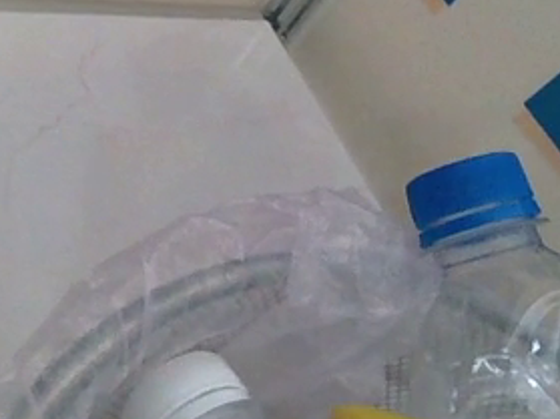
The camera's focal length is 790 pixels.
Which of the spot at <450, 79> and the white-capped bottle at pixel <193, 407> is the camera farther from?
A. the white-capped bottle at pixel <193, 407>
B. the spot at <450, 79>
B. the spot at <450, 79>
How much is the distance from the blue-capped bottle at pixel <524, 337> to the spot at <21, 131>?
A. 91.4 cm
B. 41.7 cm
B. 41.7 cm
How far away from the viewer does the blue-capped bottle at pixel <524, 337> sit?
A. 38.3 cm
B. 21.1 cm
B. 21.1 cm
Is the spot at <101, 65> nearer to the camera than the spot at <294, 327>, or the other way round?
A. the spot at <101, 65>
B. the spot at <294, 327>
B. the spot at <294, 327>
